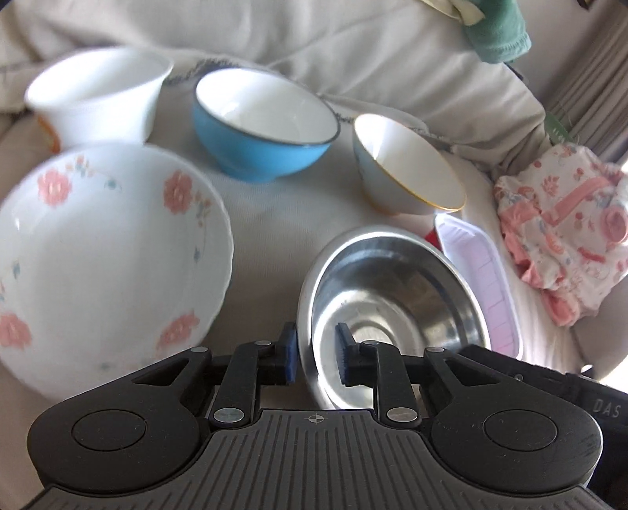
Camera distance of the surface at (460,243)? Give it in m. Format: JSON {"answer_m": 0.345}
Compare the surface at (294,49) with the surface at (362,416): which one is closer to the camera? Format: JSON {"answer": "surface at (362,416)"}
Report the depth value at the surface at (550,384). Give it in m. Format: JSON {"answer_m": 0.111}
what is distance between the surface at (362,416) and the surface at (216,406)
Give it in m. Format: JSON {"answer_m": 0.035}
Estimate the distance between the camera and the surface at (216,406). Give it in m. Format: JSON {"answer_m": 0.063}
What's the depth of the surface at (82,139) in this frame? Give it in m. Format: JSON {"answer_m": 0.154}
Tell me the distance from the viewpoint to the surface at (161,334). Give it in m. Format: JSON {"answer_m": 0.156}
